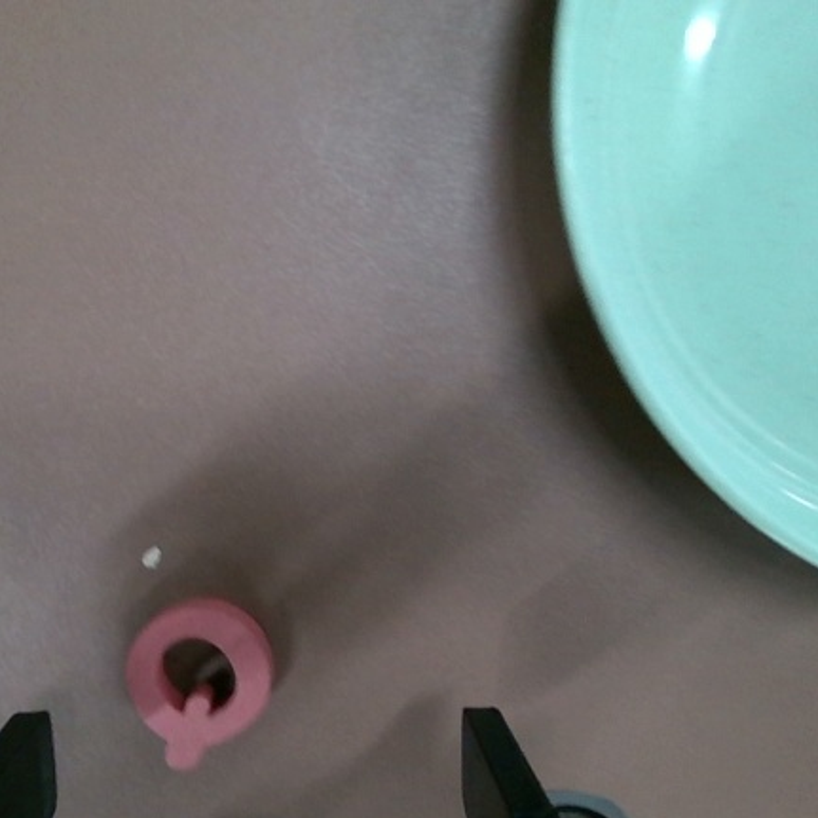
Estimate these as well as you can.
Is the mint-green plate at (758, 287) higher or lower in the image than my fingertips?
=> higher
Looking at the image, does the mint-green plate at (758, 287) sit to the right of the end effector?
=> yes
